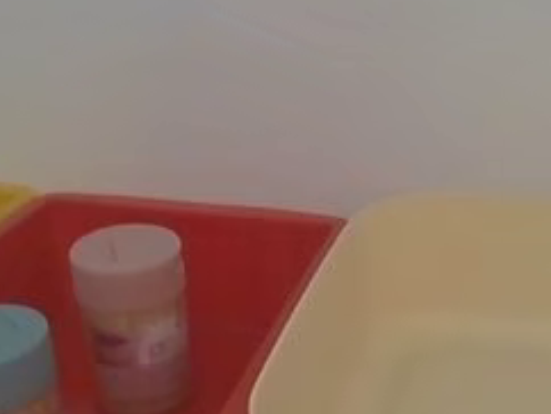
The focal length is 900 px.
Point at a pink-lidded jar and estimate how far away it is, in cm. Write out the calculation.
Pixel: (126, 267)
Endpoints: (89, 327), (186, 313)
Span in the image = √((186 − 89)² + (327 − 313)²) = 98 px
True span ≈ 4.3 cm
Depth = focal length × true span / span in the image = 900 × 4.3 / 98 = 39.5 cm
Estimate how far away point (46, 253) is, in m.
0.480
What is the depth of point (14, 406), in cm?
32.9
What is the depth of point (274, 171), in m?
0.542
